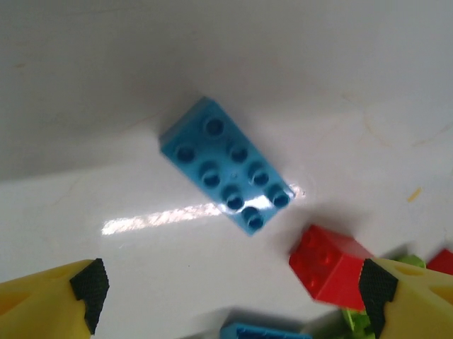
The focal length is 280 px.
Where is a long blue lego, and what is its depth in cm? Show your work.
Position in the image: (205, 144)
Edge pixels: (202, 190), (252, 144)
Apparent span = √((252 - 202)² + (190 - 144)²) = 68 px
True span ≈ 3.0 cm
Distance = focal length × true span / apparent span = 280 × 3.0 / 68 = 12.4 cm
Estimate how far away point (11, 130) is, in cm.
11.5
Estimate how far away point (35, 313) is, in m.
0.063
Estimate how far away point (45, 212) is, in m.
0.129
